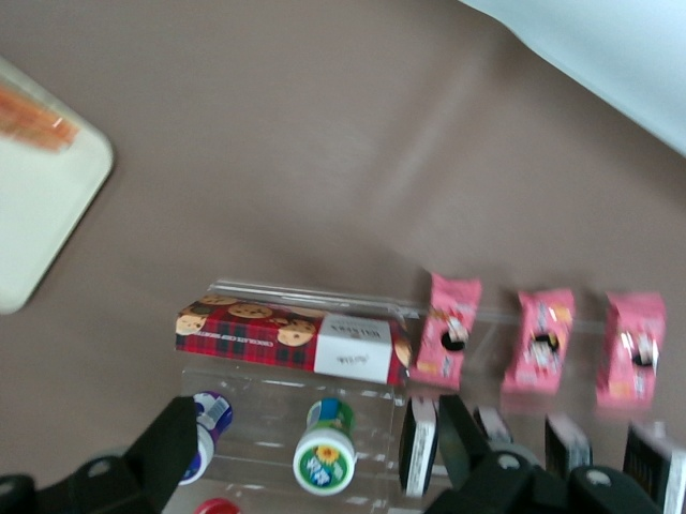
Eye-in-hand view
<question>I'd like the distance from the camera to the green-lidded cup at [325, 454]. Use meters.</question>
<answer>0.360 meters</answer>
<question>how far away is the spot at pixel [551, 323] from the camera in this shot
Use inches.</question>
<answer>17.5 inches</answer>
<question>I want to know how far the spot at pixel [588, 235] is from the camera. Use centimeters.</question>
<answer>50.1 centimeters</answer>
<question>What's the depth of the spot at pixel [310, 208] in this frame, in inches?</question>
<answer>20.1 inches</answer>
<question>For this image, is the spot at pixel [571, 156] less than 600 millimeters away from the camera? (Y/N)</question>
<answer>Y</answer>
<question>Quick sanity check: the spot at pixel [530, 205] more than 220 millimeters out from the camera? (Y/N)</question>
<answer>Y</answer>
